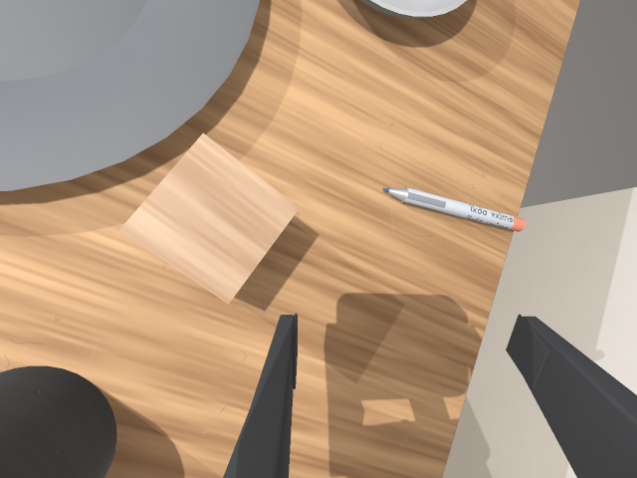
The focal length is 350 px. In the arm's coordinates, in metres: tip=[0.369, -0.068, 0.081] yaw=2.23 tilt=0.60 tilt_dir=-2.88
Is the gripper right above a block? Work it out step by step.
Block: pixel (211, 218)
Where the gripper would land if lowered straight down: (320, 300)
Gap right in the image ≈ -0.060 m
Gap up in the image ≈ 0.039 m
Image right, in the arm's axes = (cos(yaw), sin(yaw)) = (cos(2.23), sin(2.23)) = (-0.612, 0.790)
Image up, in the arm's axes = (-sin(yaw), cos(yaw)) = (-0.790, -0.612)
Move = gap right × image right + gap up × image up = -0.060 × (-0.612, 0.790) + 0.039 × (-0.790, -0.612) = (0.006, -0.071) m
New position = tip + move = (0.369, -0.068) + (0.006, -0.071) = (0.375, -0.139) m
Distance to move = √(0.006² + (-0.071)²) = 0.071 m
Lined up (within 0.02 m)? 0.071 ≥ 0.02, so no
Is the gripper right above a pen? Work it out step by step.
Pen: pixel (457, 208)
Where the gripper would land if lowered straight down: (320, 300)
Gap right in the image ≈ 0.086 m
Gap up in the image ≈ 0.056 m
Image right, in the arm's axes = (cos(yaw), sin(yaw)) = (cos(2.23), sin(2.23)) = (-0.612, 0.790)
Image up, in the arm's axes = (-sin(yaw), cos(yaw)) = (-0.790, -0.612)
Move = gap right × image right + gap up × image up = 0.086 × (-0.612, 0.790) + 0.056 × (-0.790, -0.612) = (-0.097, 0.034) m
New position = tip + move = (0.369, -0.068) + (-0.097, 0.034) = (0.272, -0.034) m
Distance to move = √((-0.097)² + 0.034²) = 0.103 m
Lined up (within 0.02 m)? 0.103 ≥ 0.02, so no
